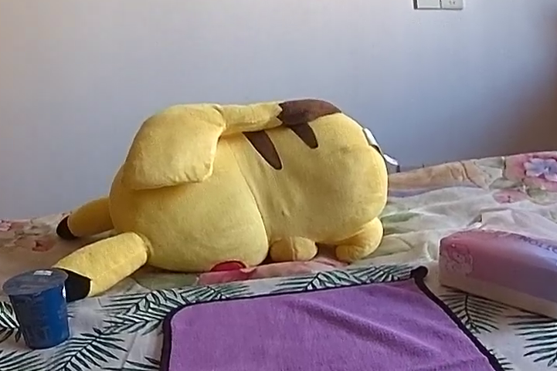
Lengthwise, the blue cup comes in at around 8.0 centimeters.
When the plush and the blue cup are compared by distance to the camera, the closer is the blue cup.
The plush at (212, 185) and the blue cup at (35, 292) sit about 28.6 centimeters from each other.
